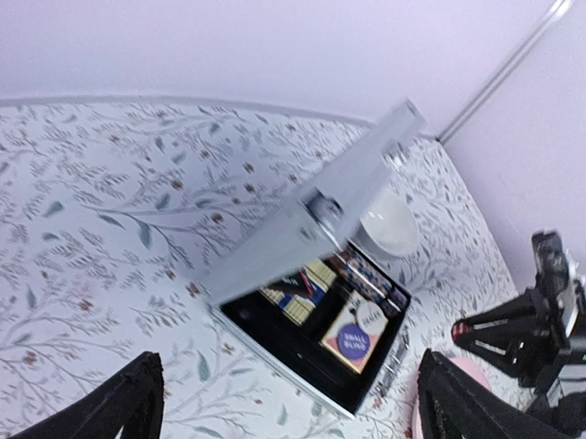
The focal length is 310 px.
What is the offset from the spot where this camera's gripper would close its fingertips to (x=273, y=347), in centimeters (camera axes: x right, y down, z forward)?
(-1.9, 9.4, 22.9)

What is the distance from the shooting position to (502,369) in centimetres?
22.5

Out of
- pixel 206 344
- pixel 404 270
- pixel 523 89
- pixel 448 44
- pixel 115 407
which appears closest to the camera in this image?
pixel 115 407

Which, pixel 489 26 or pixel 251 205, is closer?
pixel 251 205

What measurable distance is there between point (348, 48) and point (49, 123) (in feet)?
1.75

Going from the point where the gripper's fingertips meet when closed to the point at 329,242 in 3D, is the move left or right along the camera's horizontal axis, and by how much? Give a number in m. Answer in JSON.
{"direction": "right", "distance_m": 0.019}

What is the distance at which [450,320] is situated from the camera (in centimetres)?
47.2

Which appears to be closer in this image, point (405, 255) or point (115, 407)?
point (115, 407)

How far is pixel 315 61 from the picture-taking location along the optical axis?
0.54m

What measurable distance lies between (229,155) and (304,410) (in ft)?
1.22

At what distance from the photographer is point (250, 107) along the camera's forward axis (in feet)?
1.83

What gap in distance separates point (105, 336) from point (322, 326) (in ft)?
0.81

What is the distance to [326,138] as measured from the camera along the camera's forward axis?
0.60m

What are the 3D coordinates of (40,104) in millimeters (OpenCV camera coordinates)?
(-410, -182, 377)

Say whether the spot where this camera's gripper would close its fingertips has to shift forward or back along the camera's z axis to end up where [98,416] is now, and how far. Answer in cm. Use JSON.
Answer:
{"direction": "back", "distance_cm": 3.9}

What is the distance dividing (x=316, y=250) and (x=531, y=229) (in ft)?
2.49

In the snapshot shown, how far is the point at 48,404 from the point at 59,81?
0.48 m

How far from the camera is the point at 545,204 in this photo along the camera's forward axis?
594mm

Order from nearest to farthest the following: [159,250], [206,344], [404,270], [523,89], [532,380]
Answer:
[532,380]
[206,344]
[159,250]
[404,270]
[523,89]

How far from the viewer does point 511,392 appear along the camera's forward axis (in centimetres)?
43.6

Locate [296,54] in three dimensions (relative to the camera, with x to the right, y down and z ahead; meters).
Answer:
(0.011, -0.290, 0.511)

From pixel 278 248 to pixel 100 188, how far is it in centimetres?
30.3

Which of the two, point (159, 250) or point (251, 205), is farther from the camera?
point (251, 205)

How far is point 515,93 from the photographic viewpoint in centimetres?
63.4

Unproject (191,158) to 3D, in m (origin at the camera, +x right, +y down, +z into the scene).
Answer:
(-0.145, -0.084, 0.442)

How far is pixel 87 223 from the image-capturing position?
1.072 ft

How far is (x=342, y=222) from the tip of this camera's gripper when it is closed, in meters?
0.09
